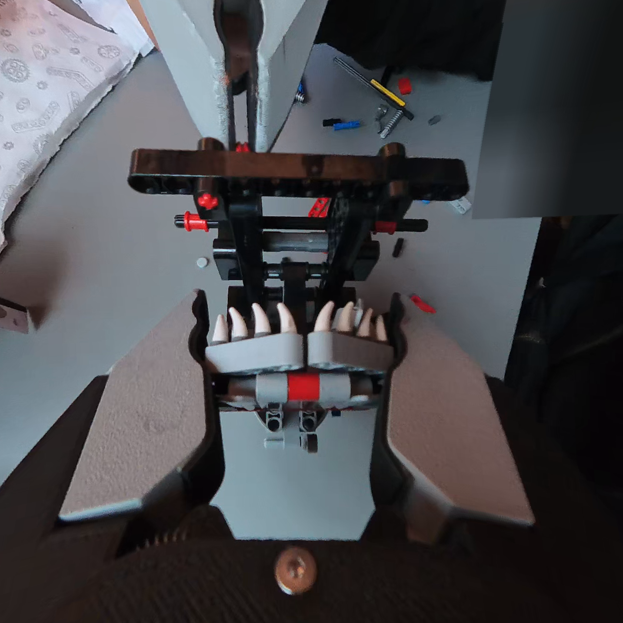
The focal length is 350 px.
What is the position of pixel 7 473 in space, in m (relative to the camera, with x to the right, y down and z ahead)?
(-0.197, 0.105, 0.214)

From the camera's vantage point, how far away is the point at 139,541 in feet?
0.194

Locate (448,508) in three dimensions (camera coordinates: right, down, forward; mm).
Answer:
(24, 35, 61)

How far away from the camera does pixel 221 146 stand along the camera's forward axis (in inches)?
3.82

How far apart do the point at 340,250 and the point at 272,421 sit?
7.5cm

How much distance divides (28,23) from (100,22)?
5.9cm

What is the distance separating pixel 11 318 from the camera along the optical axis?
22.5 centimetres

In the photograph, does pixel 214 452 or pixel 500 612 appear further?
pixel 214 452

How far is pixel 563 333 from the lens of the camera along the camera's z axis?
0.907 feet

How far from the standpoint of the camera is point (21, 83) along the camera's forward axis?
11.00 inches

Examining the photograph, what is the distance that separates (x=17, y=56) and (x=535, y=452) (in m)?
0.424

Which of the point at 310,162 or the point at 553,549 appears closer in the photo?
the point at 553,549

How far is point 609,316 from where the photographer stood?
25.3cm

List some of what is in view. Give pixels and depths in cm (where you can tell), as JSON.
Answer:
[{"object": "white teeth", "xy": [261, 322], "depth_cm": 10.0}, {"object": "lego model", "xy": [298, 261]}, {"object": "long black beam", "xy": [298, 173], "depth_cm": 8.1}, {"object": "grey table", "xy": [85, 315], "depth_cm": 25.0}]

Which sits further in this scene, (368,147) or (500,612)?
(368,147)

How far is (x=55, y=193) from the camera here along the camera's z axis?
277mm

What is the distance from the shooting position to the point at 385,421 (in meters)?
0.077

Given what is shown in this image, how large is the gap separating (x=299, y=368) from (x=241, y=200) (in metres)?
0.047
